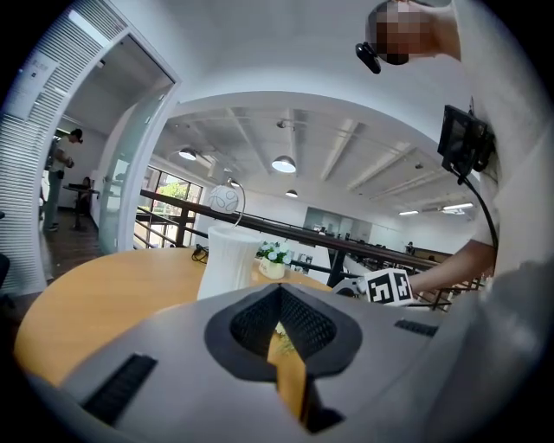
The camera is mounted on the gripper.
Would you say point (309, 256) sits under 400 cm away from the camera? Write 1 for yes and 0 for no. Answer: 0
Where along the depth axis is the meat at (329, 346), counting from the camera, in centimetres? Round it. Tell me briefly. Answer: The camera can't see the meat from here.
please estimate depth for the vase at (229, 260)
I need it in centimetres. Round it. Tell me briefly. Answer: The vase at (229, 260) sits about 16 cm away.
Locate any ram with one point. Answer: I don't see the ram anywhere in the frame.
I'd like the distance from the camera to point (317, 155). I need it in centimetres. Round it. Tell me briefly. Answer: 391 cm from the camera.
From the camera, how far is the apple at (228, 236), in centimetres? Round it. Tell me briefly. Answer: I can't find the apple in this picture.
